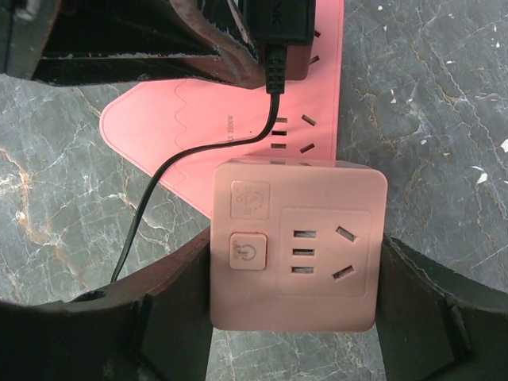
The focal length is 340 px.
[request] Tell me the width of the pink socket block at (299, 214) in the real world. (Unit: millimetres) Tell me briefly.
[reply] The pink socket block at (299, 214): about 58mm.
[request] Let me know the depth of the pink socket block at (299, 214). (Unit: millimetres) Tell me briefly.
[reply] I'd estimate 116mm.
